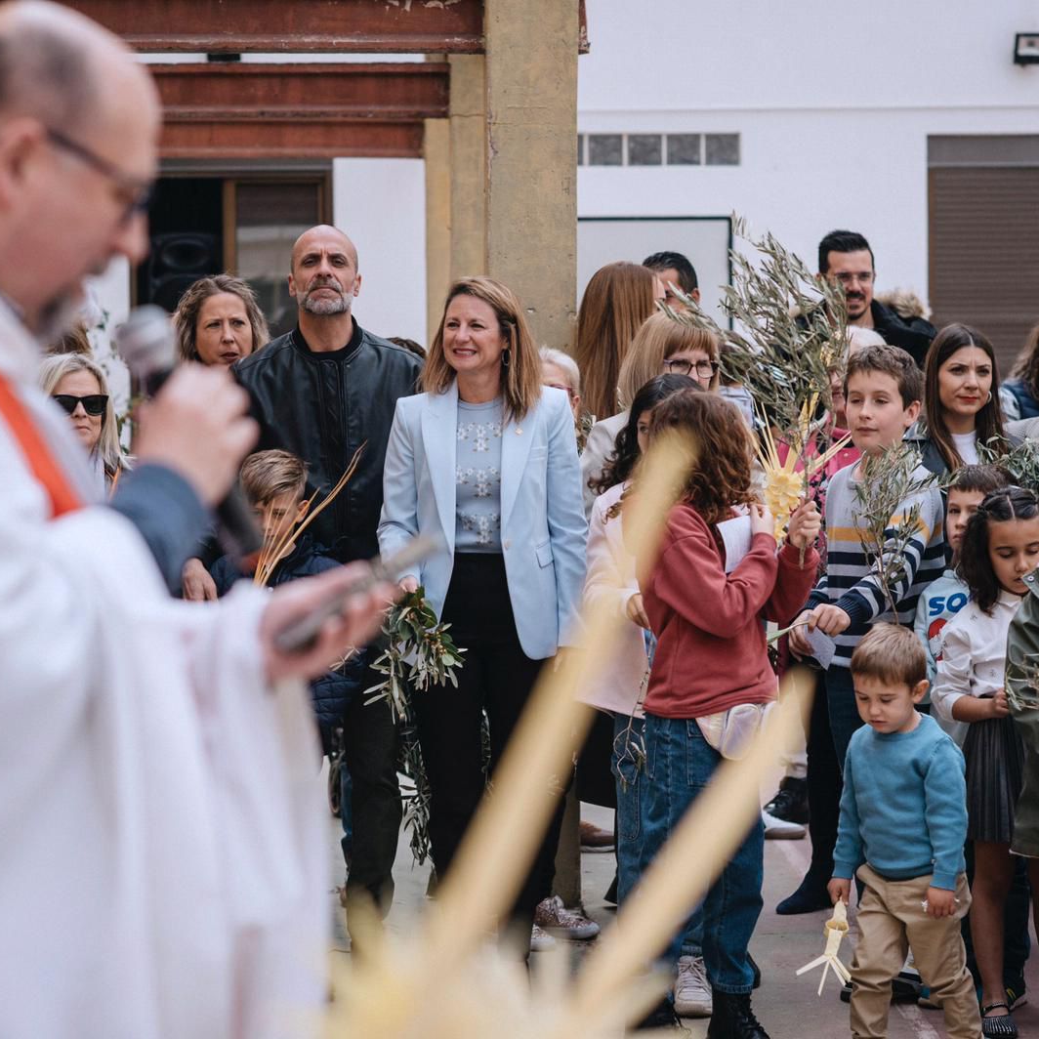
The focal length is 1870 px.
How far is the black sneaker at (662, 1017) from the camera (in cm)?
546.1
